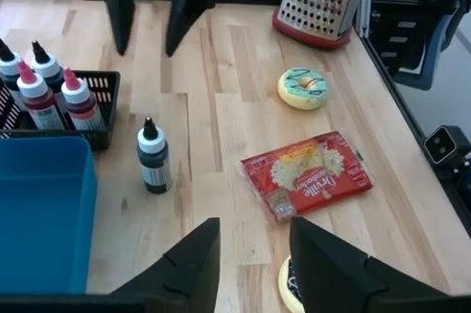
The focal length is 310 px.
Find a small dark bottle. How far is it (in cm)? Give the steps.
Pixel: (153, 146)
Endpoints: (139, 156), (168, 153)
Apparent size = √((168 - 139)² + (156 - 153)²) = 29 px
Physical size ≈ 3.2 cm
Depth = focal length · physical size / apparent size = 310 · 3.2 / 29 = 34.2 cm
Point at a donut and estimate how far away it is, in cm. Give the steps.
Pixel: (301, 83)
Endpoints: (278, 89), (327, 89)
Apparent size = 327 - 278 = 49 px
Physical size ≈ 7.8 cm
Depth = focal length · physical size / apparent size = 310 · 7.8 / 49 = 49.3 cm
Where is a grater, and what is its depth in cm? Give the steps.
Pixel: (313, 21)
Endpoints: (272, 23), (351, 23)
Apparent size = 351 - 272 = 79 px
Physical size ≈ 14.9 cm
Depth = focal length · physical size / apparent size = 310 · 14.9 / 79 = 58.5 cm
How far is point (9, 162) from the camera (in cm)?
36.3
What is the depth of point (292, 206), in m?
0.385
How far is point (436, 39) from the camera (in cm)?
77.7
